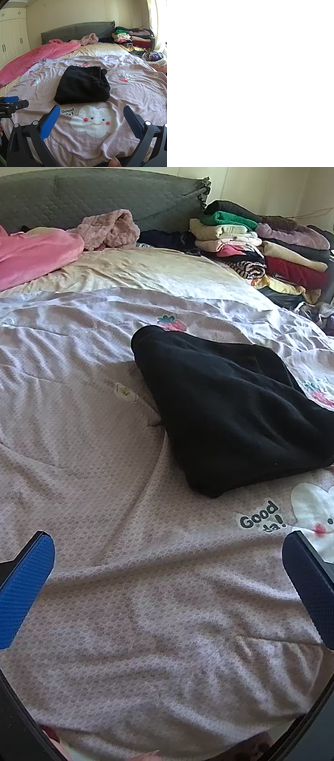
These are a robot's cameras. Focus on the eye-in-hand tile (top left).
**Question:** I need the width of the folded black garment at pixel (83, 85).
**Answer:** Looks like 7.9 inches.

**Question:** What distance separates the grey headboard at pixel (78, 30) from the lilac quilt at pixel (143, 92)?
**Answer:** It's about 83.9 inches.

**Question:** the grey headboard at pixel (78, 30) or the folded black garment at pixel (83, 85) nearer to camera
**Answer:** The folded black garment sits closer.

